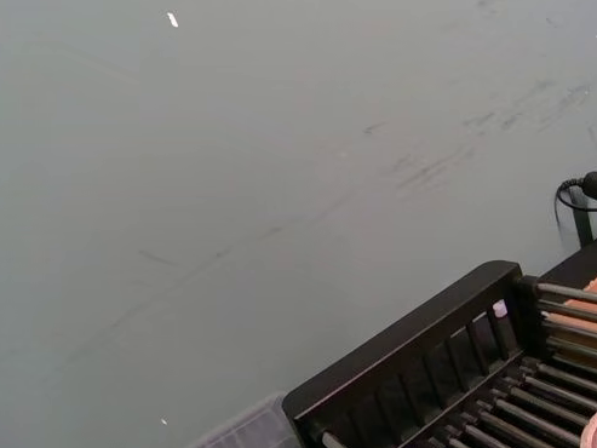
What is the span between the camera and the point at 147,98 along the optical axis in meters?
0.381

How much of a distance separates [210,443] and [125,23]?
391 millimetres

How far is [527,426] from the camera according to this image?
0.375 meters

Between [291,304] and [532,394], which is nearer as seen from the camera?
[532,394]

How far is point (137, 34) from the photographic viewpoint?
361mm

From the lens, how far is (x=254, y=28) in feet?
1.271

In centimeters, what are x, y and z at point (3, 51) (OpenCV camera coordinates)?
(-21.0, -12.3, 34.0)

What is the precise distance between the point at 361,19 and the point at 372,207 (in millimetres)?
177

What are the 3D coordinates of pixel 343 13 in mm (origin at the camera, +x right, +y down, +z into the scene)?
(38, -179, 410)

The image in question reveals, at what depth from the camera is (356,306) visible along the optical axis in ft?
1.693

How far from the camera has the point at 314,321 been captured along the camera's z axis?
502 millimetres

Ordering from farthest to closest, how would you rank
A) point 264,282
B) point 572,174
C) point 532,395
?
1. point 572,174
2. point 264,282
3. point 532,395

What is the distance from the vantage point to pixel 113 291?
42.4 cm

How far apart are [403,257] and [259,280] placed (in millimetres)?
162

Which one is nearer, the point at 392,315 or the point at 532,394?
the point at 532,394

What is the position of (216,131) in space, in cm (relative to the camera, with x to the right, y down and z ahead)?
(-7.0, -7.8, 40.8)

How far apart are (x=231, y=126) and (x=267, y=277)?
149mm

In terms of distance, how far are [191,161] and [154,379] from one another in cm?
21.4

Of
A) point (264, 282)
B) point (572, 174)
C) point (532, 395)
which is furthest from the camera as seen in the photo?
point (572, 174)

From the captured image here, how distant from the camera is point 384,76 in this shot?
17.85 inches

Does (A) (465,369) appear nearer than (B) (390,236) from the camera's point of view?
Yes

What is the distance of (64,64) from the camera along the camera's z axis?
354 mm

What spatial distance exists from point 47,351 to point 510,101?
52.5 cm
